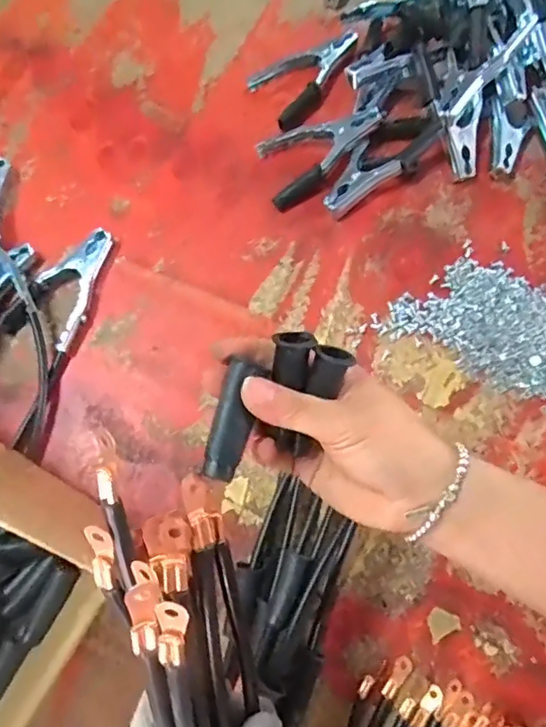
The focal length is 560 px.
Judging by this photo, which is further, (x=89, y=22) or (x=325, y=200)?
(x=89, y=22)

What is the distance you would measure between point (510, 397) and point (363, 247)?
219mm

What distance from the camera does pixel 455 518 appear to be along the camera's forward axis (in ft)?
0.92

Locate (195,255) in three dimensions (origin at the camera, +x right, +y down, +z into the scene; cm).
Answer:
(-8.6, -12.0, 61.6)

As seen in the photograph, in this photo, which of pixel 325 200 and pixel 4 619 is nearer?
pixel 4 619

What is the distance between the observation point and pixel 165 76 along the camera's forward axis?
0.68 metres

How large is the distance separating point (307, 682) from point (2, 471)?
1.008ft

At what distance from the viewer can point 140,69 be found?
26.86 inches

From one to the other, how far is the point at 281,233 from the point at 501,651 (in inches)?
18.15

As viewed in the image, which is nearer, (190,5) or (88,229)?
(88,229)

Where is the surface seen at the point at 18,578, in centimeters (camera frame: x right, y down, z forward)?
(-22.2, 18.8, 48.7)

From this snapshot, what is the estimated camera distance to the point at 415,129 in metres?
0.65

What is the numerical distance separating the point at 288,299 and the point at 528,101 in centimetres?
34.9

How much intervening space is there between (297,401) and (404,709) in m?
0.36

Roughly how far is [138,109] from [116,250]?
187 millimetres

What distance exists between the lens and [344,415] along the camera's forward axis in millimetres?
280

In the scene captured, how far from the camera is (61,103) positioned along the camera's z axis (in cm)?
66.8

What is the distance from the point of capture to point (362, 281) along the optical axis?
60.1 cm

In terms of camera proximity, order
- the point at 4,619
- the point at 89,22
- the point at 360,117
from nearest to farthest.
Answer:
the point at 4,619 < the point at 360,117 < the point at 89,22

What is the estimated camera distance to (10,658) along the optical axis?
0.46 metres

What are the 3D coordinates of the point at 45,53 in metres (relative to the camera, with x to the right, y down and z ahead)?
(-0.283, -0.387, 0.695)

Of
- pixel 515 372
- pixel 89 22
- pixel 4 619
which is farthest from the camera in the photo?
pixel 89 22

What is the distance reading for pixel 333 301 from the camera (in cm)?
59.2
